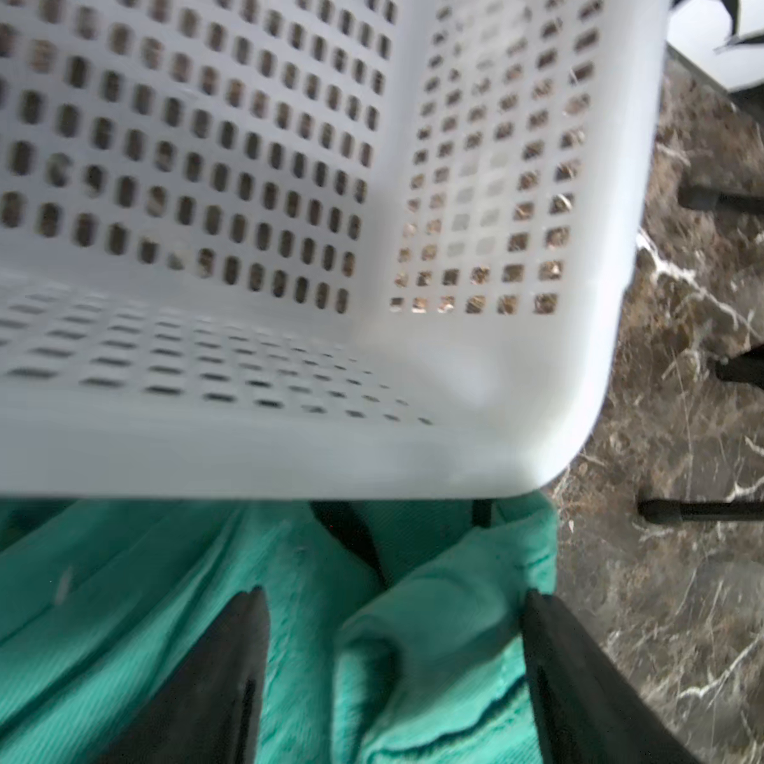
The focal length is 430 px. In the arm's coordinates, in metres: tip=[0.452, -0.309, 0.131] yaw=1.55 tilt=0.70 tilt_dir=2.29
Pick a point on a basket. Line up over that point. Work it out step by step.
Basket: at (198, 451)
Going straight down, the gripper lands at: (277, 494)
Gap right in the image ≈ -0.040 m
Gap up in the image ≈ 0.037 m
Image right, in the arm's axes = (cos(yaw), sin(yaw)) = (cos(1.55), sin(1.55)) = (0.021, 1.000)
Image up, in the arm's axes = (-sin(yaw), cos(yaw)) = (-1.000, 0.021)
Move = gap right × image right + gap up × image up = -0.040 × (0.021, 1.000) + 0.037 × (-1.000, 0.021) = (-0.038, -0.039) m
Target = tip + move = (0.452, -0.309) + (-0.038, -0.039) = (0.414, -0.348) m
Distance to move = √((-0.038)² + (-0.039)²) = 0.054 m
Lined up to begin with (within 0.02 m)? 0.054 ≥ 0.02, so no
